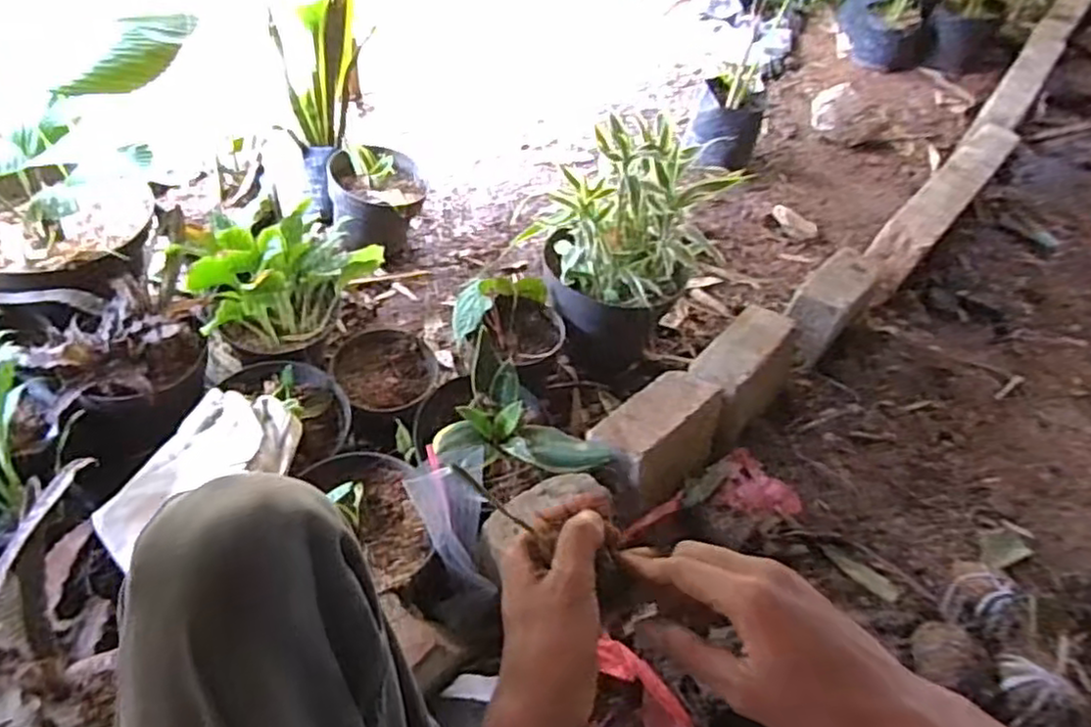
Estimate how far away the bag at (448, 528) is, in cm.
75.5
